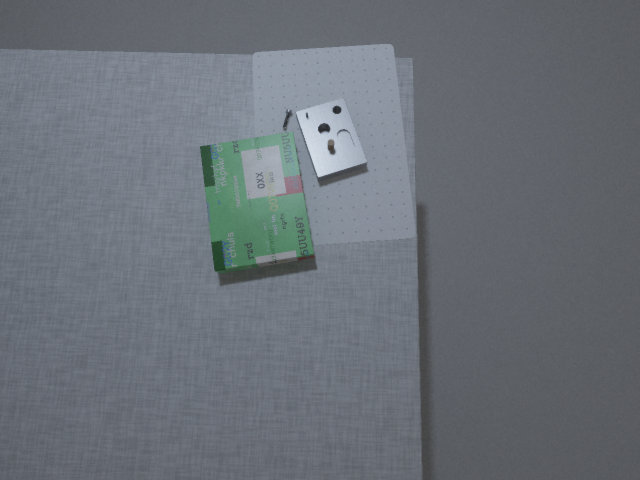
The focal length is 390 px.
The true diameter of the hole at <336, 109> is 1.7 cm.
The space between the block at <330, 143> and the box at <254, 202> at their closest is 1.6 cm.
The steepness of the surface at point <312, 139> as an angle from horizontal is 1 degree.
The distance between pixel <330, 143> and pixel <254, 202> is 16.1 cm.
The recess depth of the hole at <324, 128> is 2.0 cm.
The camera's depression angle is 79 degrees.
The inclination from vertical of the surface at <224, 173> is 90 degrees.
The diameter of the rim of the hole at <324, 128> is 2.2 cm.
